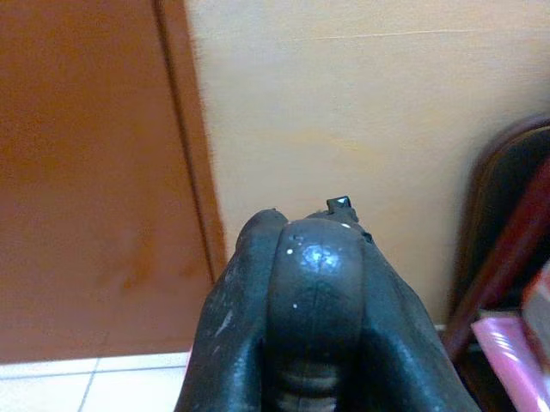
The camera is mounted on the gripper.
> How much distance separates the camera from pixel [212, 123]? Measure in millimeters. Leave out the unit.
519
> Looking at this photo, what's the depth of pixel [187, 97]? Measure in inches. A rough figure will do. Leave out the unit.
20
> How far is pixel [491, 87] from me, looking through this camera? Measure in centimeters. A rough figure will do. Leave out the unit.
47
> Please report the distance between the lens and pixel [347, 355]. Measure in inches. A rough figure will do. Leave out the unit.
2
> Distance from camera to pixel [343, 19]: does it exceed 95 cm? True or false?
false
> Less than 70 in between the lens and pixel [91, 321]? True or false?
true
